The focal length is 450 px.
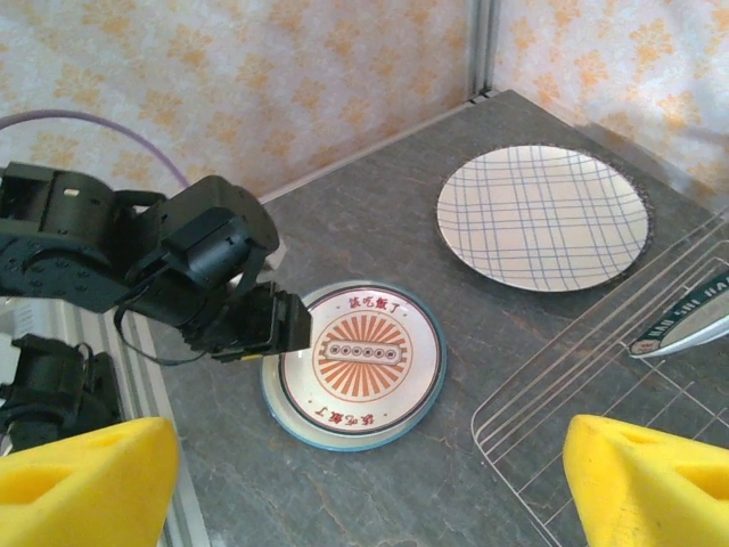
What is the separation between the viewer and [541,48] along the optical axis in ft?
2.295

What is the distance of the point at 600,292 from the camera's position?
521mm

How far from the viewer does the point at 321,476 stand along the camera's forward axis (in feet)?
1.433

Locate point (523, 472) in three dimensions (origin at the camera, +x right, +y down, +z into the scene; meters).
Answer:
(0.145, 0.191, 0.416)

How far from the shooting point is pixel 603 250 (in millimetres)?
527

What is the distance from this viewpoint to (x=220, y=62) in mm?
606

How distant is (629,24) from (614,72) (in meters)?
0.062

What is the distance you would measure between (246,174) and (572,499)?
0.639 m

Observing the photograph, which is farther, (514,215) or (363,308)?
(514,215)

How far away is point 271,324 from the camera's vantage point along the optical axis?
1.286 feet

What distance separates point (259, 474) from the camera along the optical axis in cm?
44.6

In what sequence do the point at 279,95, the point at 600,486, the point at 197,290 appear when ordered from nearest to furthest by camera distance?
the point at 600,486 → the point at 197,290 → the point at 279,95

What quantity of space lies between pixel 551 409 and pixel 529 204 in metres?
0.269

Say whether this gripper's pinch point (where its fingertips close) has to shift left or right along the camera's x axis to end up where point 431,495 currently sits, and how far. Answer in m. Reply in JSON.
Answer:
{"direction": "right", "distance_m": 0.058}

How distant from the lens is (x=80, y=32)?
1.668ft

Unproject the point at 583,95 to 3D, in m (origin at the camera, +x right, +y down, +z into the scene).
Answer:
(0.325, -0.264, 0.669)

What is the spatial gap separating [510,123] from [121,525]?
0.774 m

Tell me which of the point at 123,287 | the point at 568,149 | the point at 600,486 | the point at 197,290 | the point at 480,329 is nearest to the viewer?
the point at 600,486

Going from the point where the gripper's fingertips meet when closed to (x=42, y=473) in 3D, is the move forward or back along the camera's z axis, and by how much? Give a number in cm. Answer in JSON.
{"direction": "back", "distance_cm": 2.3}

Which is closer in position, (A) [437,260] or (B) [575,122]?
(A) [437,260]

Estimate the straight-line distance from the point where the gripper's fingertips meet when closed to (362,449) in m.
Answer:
0.371

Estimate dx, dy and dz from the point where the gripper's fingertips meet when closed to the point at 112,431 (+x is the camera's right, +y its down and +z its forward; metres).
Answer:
(-0.049, -0.005, -0.010)

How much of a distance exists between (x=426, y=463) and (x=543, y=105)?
61.2 centimetres

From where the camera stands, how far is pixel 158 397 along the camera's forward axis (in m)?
0.513

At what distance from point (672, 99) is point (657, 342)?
1.065ft

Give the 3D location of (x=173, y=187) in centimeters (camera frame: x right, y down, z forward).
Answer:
(-30.6, -12.9, 69.4)

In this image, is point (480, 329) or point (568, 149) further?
point (568, 149)
